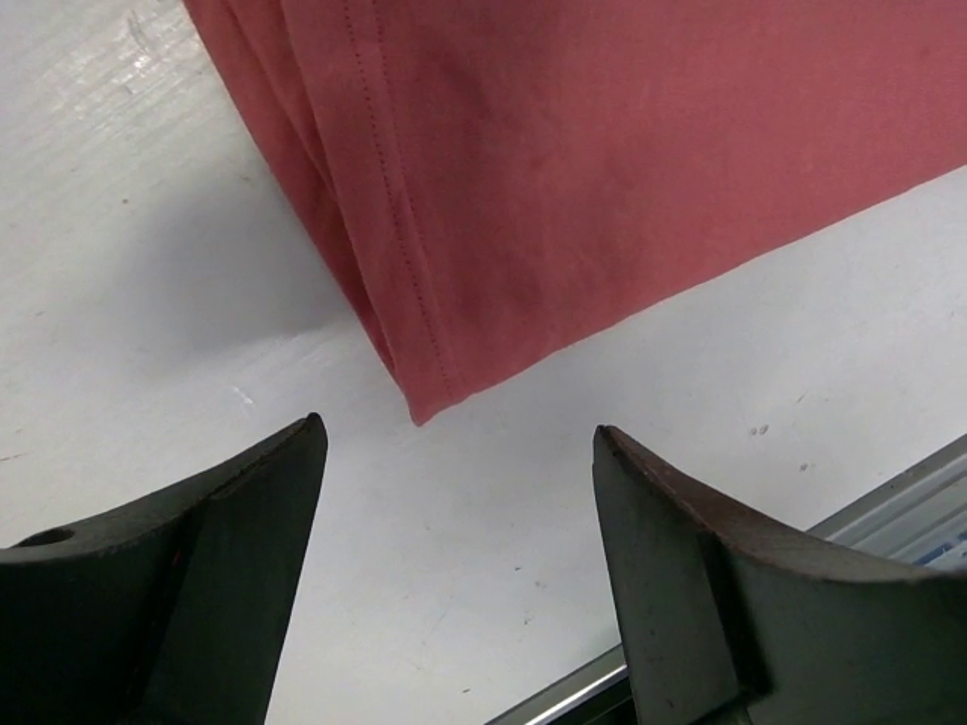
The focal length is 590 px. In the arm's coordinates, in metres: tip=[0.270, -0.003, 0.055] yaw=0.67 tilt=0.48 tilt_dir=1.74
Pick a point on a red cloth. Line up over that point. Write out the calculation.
Red cloth: pixel (508, 172)
Spot straight below the gripper: (431, 365)
Gap right in the image: about 0.023 m
Gap up in the image: about 0.057 m
Image right, in the arm's axes = (cos(yaw), sin(yaw)) = (cos(0.67), sin(0.67)) = (0.784, 0.621)
Image up, in the arm's axes = (-sin(yaw), cos(yaw)) = (-0.621, 0.784)
Move = gap right * image right + gap up * image up = 0.023 * (0.784, 0.621) + 0.057 * (-0.621, 0.784) = (-0.017, 0.059) m
Target = tip + move = (0.270, -0.003) + (-0.017, 0.059) = (0.253, 0.056) m
Length of the move = sqrt((-0.017)^2 + 0.059^2) = 0.061 m
Lined up before moving (within 0.02 m)? 0.061 >= 0.02, so no
